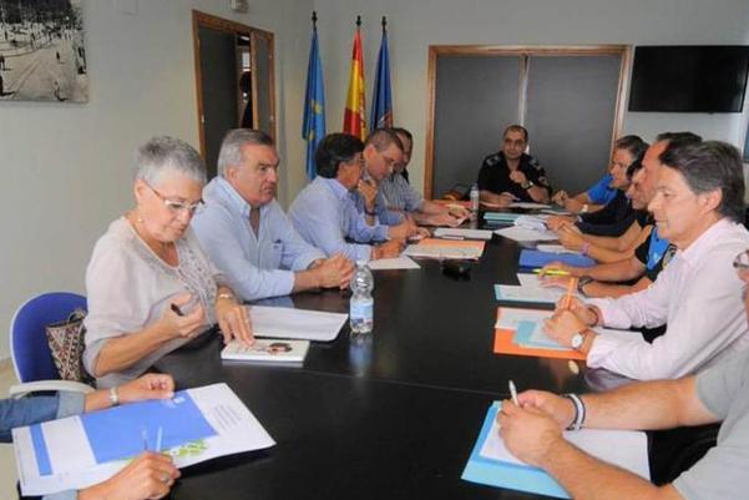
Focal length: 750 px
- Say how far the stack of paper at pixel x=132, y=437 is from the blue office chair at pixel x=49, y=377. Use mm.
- 649 millimeters
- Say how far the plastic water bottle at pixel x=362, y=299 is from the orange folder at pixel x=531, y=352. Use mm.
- 436 millimeters
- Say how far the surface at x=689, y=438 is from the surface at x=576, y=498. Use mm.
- 441 millimeters
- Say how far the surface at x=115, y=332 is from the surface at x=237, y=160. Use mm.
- 859 millimeters
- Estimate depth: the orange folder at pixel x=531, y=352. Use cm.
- 176.5 centimeters
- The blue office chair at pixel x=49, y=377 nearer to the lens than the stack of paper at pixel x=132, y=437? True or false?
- False
